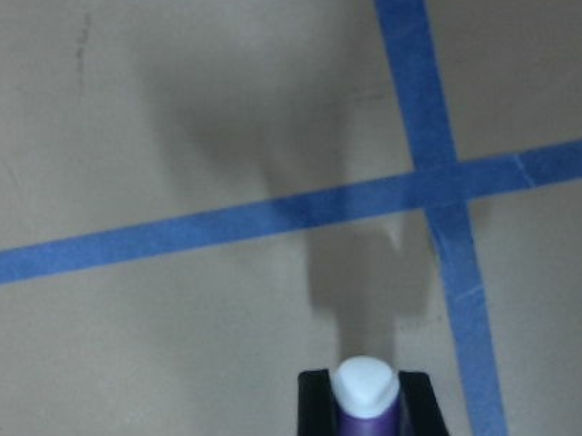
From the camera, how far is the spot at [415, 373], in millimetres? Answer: 152
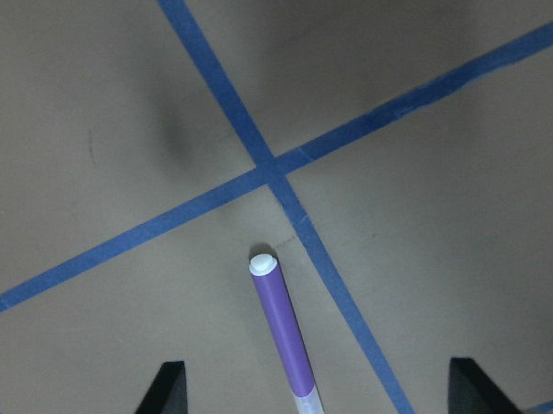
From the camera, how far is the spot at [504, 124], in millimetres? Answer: 204
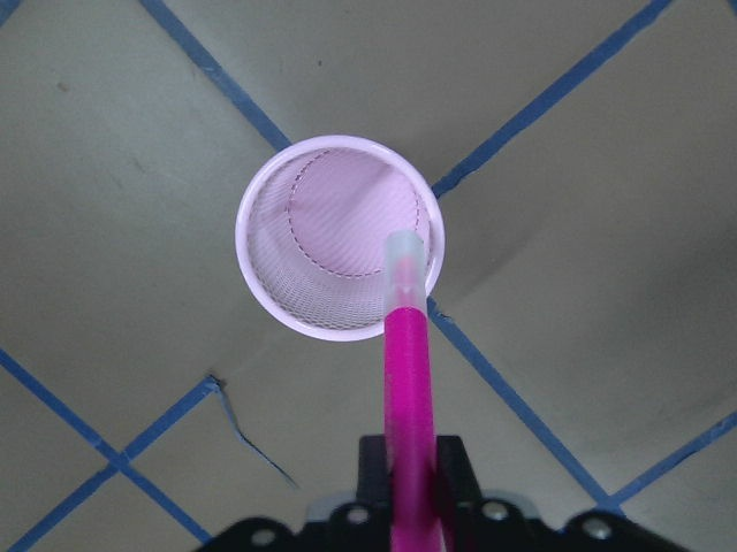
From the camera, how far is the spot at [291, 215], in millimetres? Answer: 321
